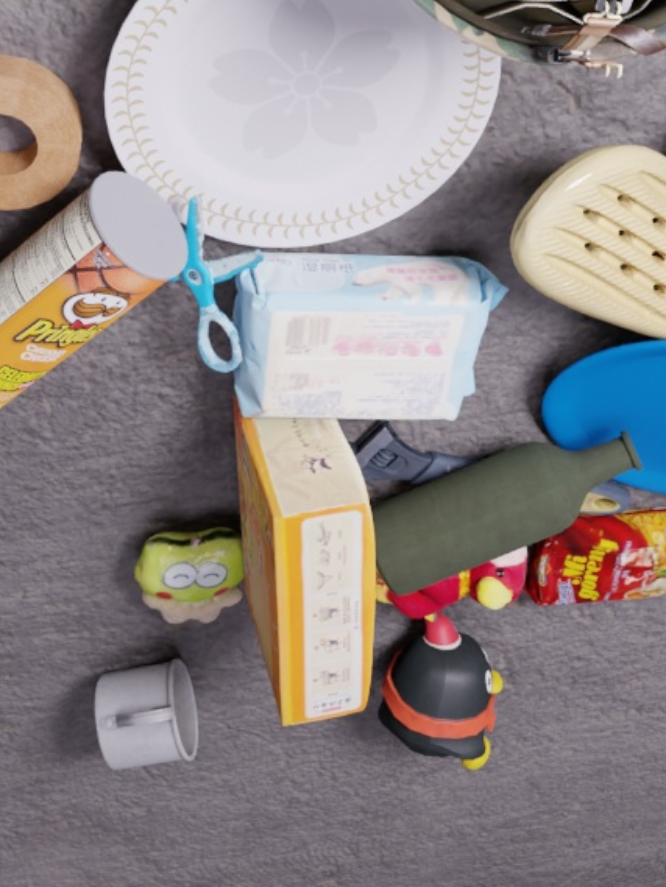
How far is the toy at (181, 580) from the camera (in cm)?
112.8
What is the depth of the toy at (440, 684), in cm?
120.6
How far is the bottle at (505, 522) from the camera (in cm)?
106.1
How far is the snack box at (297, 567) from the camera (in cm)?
102.0
